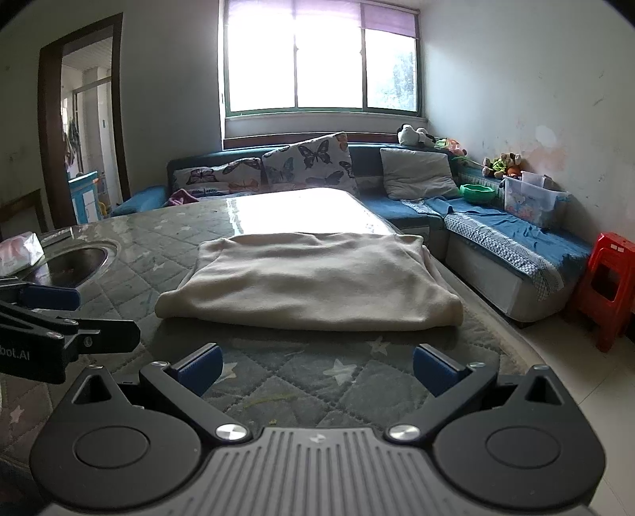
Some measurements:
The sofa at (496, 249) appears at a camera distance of 1.26 meters.
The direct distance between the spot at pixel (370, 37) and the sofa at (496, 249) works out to 2.58 meters.
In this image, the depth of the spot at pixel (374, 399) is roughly 0.18 meters.
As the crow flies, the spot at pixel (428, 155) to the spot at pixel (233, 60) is 2.02 meters.
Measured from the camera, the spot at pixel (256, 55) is 2.21 meters away.
